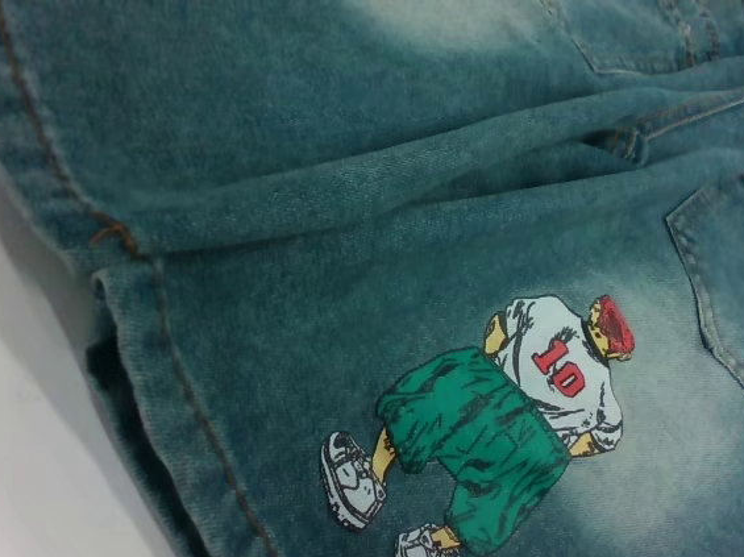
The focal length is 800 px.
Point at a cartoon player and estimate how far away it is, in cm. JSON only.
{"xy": [503, 411], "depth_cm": 24.7}
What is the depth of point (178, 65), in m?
0.22
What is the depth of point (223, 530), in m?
0.18
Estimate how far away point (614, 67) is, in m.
0.37
